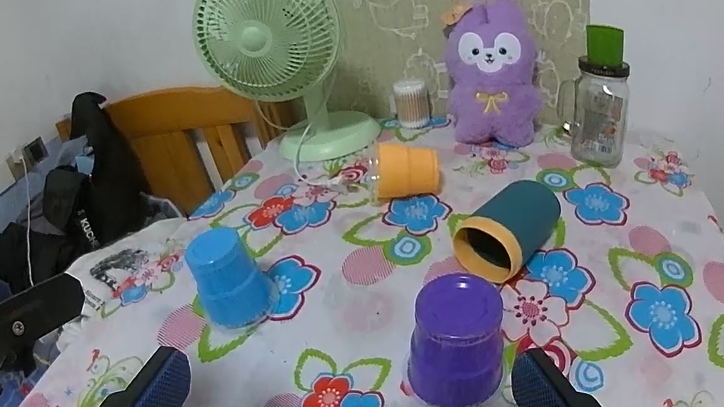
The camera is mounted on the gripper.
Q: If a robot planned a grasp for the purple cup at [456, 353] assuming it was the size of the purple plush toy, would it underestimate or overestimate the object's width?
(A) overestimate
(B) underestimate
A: (A) overestimate
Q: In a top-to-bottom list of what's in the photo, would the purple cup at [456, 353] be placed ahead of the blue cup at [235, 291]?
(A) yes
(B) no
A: (B) no
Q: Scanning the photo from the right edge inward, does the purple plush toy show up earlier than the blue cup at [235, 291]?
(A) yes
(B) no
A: (A) yes
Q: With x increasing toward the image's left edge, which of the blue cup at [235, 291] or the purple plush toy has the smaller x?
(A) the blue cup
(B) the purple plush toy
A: (B) the purple plush toy
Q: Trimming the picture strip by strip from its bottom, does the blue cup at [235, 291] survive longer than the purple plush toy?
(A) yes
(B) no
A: (B) no
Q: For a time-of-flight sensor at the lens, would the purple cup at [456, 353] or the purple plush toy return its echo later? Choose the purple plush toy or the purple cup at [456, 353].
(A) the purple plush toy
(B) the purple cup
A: (A) the purple plush toy
